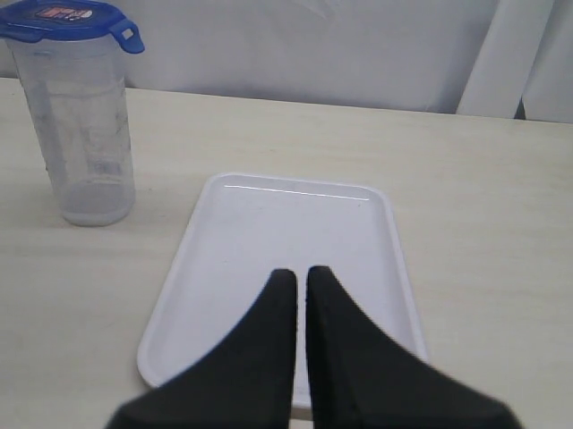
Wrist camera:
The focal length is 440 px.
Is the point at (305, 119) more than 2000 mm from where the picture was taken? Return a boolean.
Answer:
False
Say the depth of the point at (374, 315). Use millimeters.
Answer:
357
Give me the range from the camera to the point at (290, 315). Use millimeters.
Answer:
90
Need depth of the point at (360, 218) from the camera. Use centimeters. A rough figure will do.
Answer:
46
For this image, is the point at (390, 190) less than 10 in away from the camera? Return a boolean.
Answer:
False
